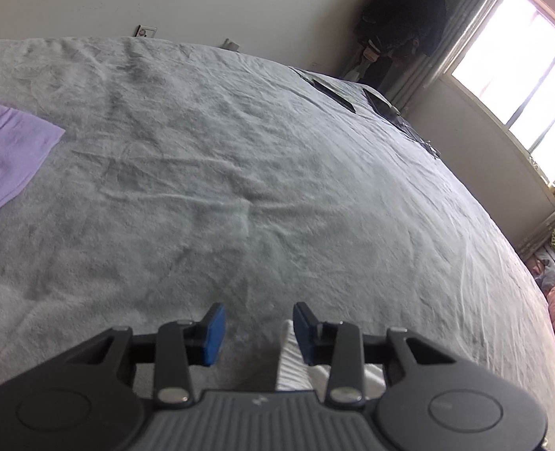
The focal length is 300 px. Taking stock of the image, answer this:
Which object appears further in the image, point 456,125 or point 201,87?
point 456,125

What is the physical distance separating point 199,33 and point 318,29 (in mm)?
854

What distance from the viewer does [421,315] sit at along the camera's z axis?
0.985ft

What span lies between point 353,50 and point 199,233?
2341 millimetres

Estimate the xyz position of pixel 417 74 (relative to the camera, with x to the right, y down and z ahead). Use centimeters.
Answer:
(106.7, -114.0, 184.5)

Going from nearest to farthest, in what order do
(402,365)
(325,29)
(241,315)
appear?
(402,365)
(241,315)
(325,29)

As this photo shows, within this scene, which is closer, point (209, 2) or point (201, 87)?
point (201, 87)

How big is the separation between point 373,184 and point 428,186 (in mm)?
352

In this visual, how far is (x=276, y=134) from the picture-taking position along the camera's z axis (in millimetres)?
405

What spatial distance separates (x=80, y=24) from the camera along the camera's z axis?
0.70 meters

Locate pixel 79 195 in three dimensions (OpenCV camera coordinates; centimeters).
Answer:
(-14.6, -2.4, 18.3)

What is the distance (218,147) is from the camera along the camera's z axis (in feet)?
1.01

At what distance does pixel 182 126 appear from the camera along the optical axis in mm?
303

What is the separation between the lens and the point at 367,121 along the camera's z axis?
0.85m

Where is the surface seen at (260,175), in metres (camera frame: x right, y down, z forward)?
(-0.018, -0.054, 0.316)

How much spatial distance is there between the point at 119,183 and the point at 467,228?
80.8 centimetres

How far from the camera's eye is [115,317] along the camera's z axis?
0.15 meters

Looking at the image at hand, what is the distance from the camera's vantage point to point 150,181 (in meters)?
0.23

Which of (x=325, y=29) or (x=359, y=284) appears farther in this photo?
(x=325, y=29)

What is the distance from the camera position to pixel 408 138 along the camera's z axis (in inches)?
42.83

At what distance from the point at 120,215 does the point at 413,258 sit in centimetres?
36.1

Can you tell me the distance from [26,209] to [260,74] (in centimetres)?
57.0

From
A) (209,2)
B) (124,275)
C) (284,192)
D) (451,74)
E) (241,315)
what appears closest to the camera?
(124,275)
